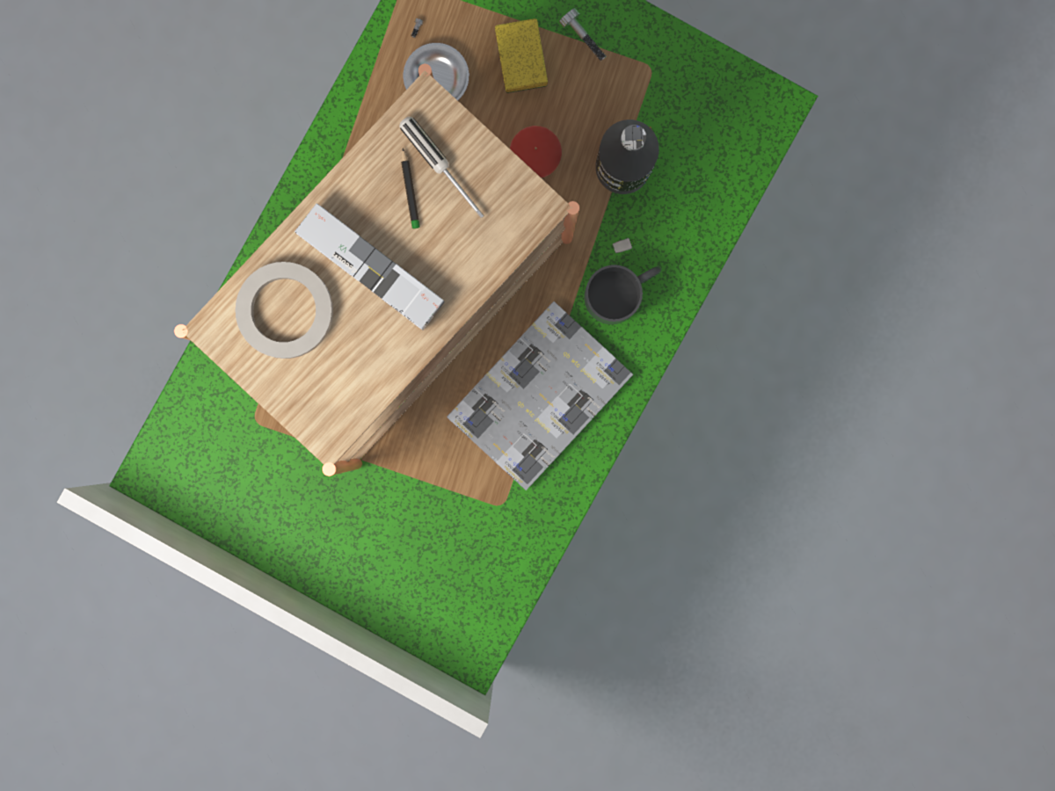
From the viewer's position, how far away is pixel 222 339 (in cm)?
255.4

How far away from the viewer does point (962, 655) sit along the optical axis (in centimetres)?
362.5

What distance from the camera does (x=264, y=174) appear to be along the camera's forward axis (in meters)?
3.638

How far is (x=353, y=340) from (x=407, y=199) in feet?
0.582

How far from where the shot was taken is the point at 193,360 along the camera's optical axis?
9.714ft

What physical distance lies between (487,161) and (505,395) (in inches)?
18.40

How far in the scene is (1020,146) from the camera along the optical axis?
11.937 ft

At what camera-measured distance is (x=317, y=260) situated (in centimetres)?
255.5

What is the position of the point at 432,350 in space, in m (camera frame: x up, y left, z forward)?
(0.053, 0.112, 2.553)

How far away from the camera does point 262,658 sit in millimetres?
3625

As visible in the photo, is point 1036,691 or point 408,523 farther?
point 1036,691

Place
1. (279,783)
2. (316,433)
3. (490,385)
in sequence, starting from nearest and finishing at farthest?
1. (316,433)
2. (490,385)
3. (279,783)

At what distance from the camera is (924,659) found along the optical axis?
3.625 metres

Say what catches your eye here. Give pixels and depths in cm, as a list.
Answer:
- bowl (442,67): 296.3 cm
- screwdriver (431,154): 253.7 cm

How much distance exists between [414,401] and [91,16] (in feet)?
3.632

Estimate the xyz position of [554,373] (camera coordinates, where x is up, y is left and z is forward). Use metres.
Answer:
(0.030, -0.036, 2.934)

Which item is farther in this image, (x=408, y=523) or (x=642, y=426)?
(x=642, y=426)

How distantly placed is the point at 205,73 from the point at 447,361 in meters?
0.956
